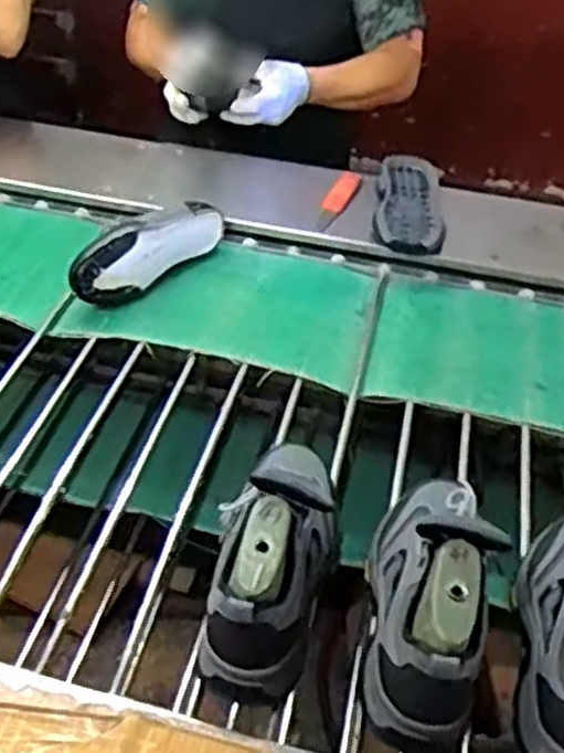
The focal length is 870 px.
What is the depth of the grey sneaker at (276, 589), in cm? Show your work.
Edges: (292, 442), (251, 703)
Physical size across the line of sight: about 24.8 cm
Size in pixels = sqrt((292 - 251)^2 + (703 - 442)^2) = 264 px
Depth = focal length * physical size / size in pixels = 870 * 24.8 / 264 = 81.7 cm
